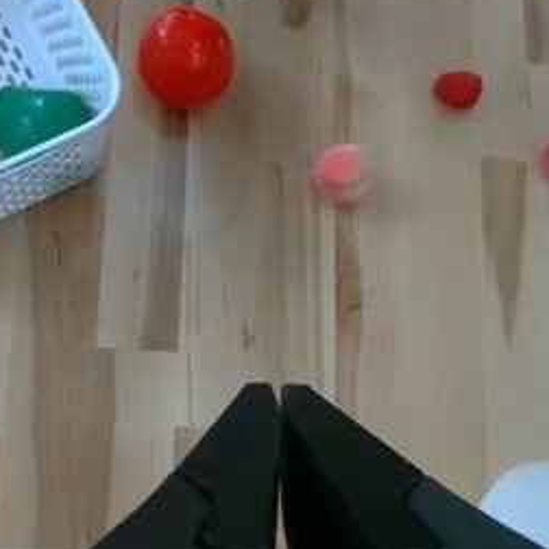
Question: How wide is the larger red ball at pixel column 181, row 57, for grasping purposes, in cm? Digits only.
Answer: 5.3

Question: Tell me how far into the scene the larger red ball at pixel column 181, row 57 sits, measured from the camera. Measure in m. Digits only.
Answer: 0.383

